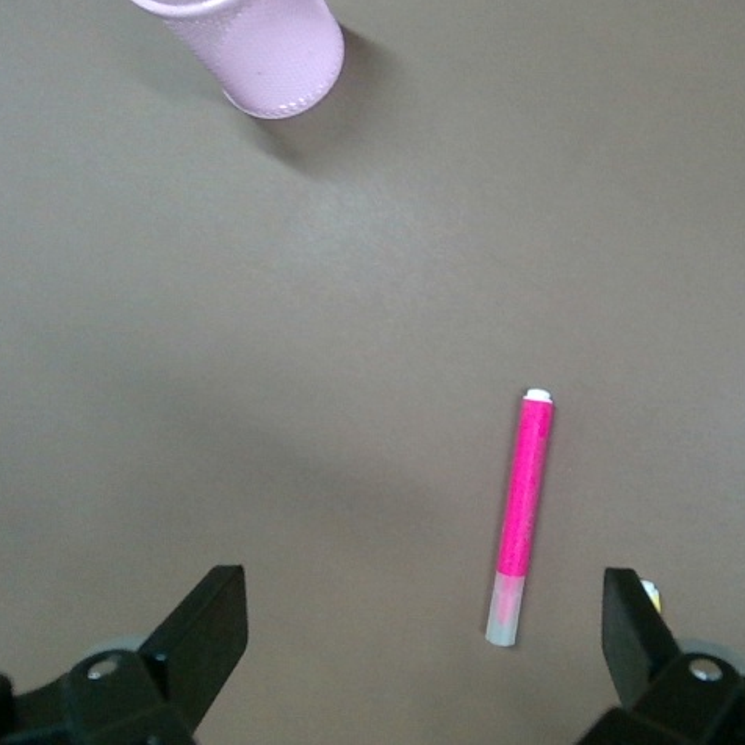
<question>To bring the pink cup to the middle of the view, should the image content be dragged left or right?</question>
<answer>Right.</answer>
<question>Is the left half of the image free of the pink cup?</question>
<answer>No.</answer>
